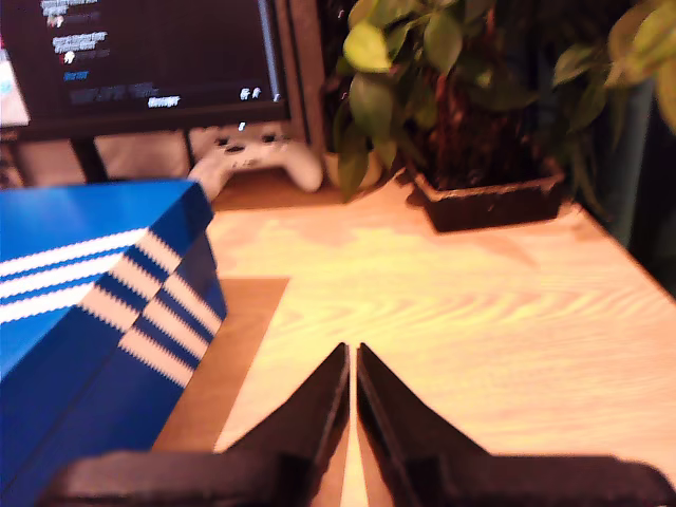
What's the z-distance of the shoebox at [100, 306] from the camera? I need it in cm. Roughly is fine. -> About 23cm.
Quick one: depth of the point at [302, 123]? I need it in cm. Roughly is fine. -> 55cm, roughly.
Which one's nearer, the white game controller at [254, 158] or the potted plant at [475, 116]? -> The potted plant is nearer the lens.
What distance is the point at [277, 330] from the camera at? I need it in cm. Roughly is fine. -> Its depth is about 36cm.
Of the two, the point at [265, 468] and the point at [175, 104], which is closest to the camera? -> Looks like the point at [265, 468].
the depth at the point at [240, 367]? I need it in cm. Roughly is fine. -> Close to 33cm.
